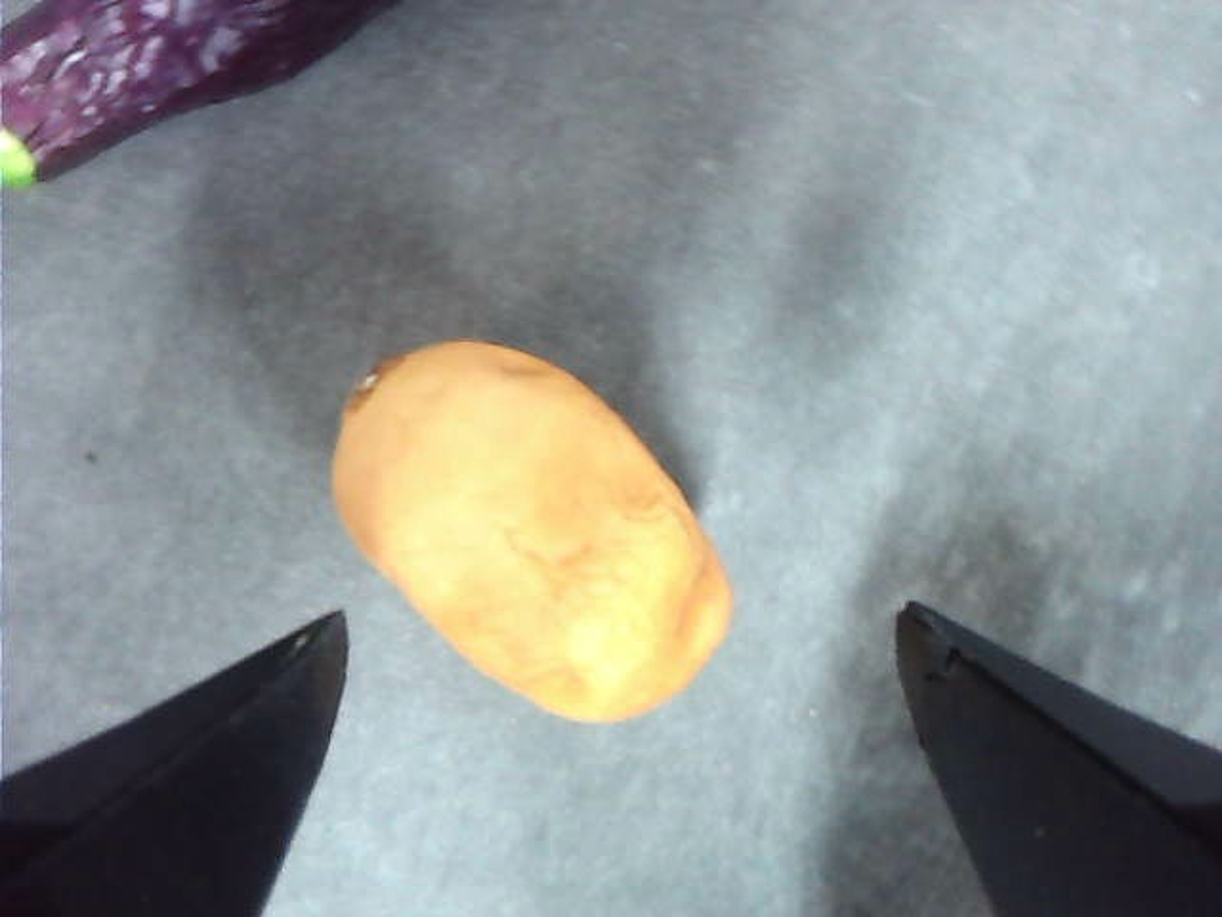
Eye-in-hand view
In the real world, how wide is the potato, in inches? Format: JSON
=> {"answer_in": 2.1}
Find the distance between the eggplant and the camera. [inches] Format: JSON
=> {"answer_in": 6.0}
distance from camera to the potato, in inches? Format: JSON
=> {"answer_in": 6.2}
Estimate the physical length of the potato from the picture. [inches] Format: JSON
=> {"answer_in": 3.6}
